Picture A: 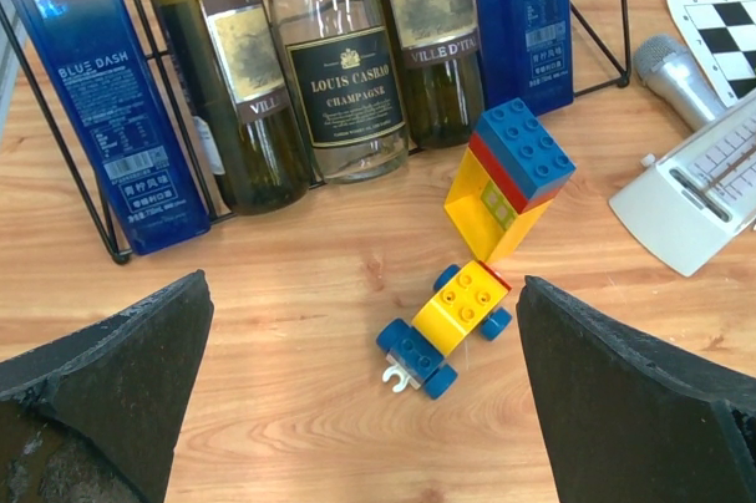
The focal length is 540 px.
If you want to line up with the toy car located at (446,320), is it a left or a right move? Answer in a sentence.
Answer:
The toy car located at (446,320) lies to the gripper's right.
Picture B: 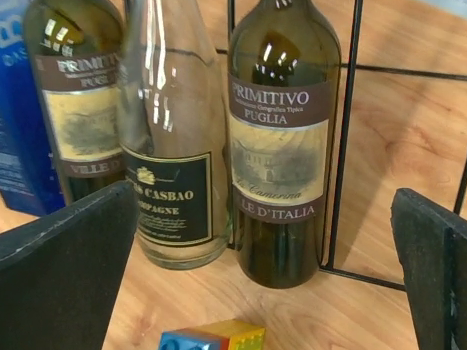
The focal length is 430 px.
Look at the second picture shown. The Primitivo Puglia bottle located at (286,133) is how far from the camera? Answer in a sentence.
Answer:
The Primitivo Puglia bottle located at (286,133) appears at a camera distance of 26.5 centimeters.
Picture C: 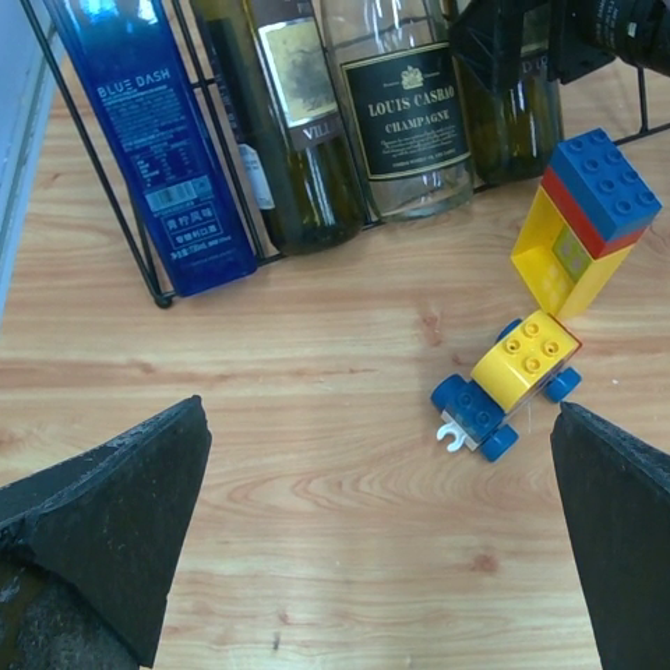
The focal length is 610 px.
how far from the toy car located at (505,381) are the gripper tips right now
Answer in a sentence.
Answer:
The distance from the fingertips to the toy car located at (505,381) is 21.4 centimeters.
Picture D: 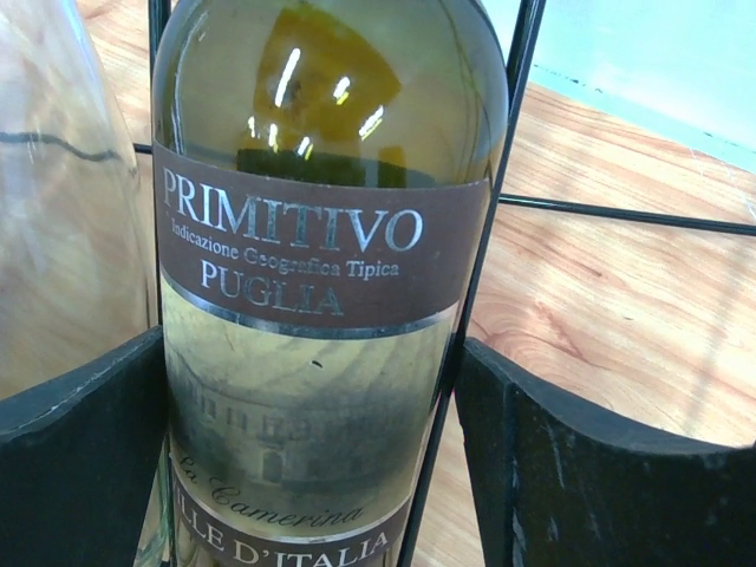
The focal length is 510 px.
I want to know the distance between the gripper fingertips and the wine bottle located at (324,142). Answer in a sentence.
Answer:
The wine bottle located at (324,142) lies roughly 8.1 centimeters from the fingertips.
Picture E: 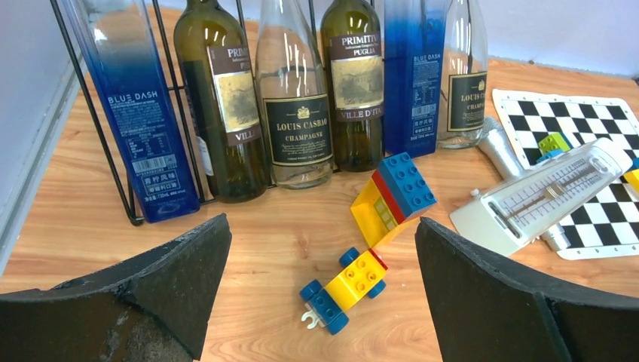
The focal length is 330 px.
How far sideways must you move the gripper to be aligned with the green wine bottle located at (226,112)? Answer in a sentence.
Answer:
The horizontal offset in the image from the tool tip to the green wine bottle located at (226,112) is 10.4 centimeters left.
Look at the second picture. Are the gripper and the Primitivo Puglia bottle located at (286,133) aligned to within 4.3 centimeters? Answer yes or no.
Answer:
No.
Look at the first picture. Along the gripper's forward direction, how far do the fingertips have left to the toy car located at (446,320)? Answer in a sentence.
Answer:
Along where the gripper points, the separation between its tips and the toy car located at (446,320) is 8.5 centimeters.
